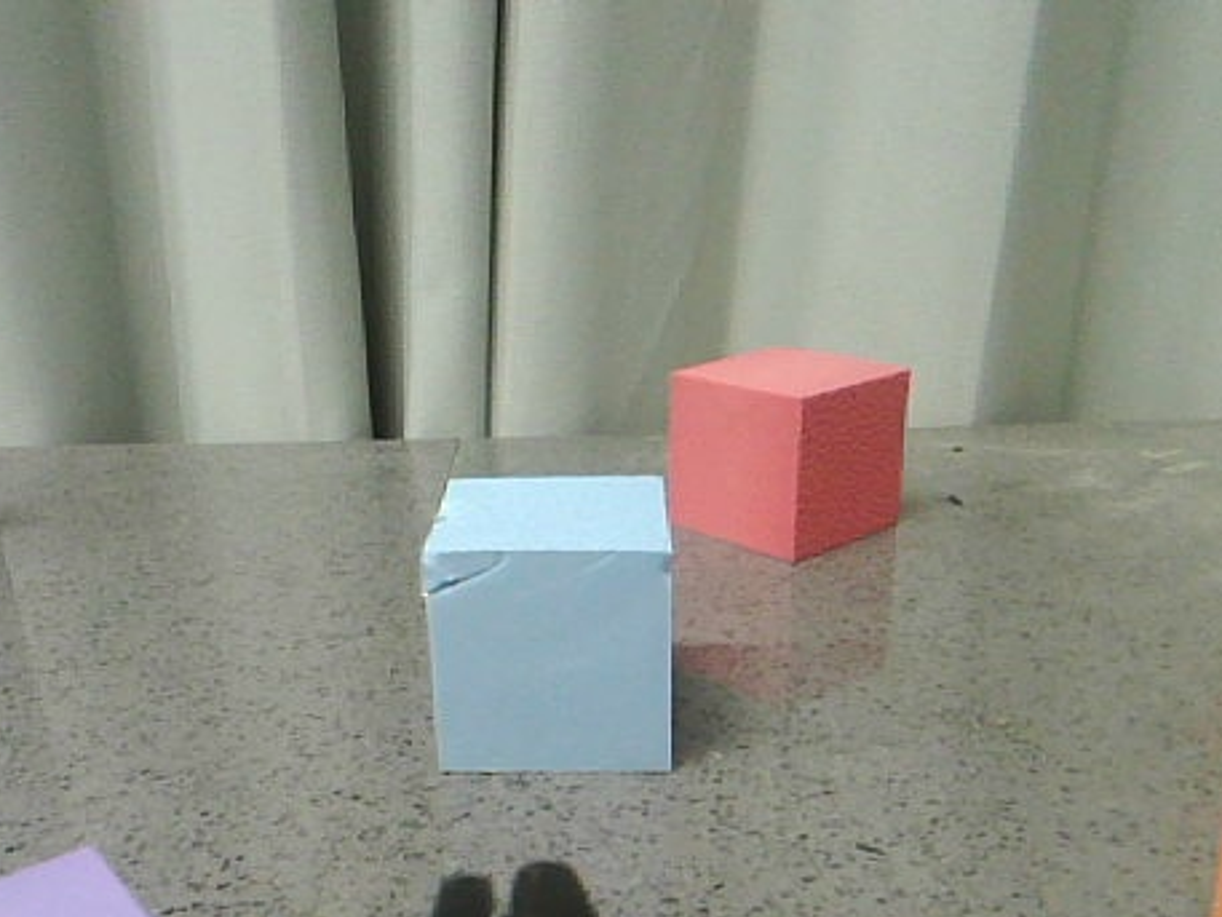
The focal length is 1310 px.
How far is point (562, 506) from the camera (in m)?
0.346
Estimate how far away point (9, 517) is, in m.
0.546
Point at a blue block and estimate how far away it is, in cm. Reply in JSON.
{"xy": [546, 568], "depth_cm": 31.7}
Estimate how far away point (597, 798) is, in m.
0.323
